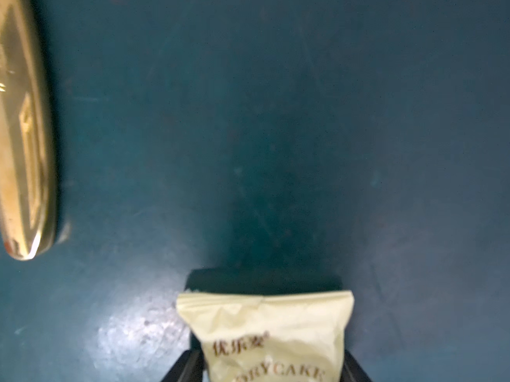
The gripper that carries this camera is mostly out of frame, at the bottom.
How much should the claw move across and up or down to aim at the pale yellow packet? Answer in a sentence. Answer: Getting the TCP in line with the pale yellow packet takes 0.1 cm to the right and 2.0 cm up.
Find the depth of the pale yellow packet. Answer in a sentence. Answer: The pale yellow packet is at a depth of 8.2 cm.
